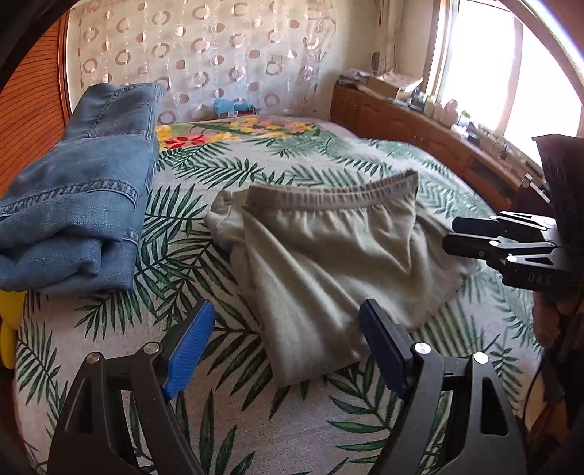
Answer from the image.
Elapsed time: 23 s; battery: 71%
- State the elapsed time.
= 23 s
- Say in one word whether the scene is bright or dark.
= Bright
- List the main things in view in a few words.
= Folded jeans, crumpled garment, leaf-print cloth, curtain, gripper
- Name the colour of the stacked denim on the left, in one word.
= Blue
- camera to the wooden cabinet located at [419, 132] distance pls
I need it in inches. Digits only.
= 44.9
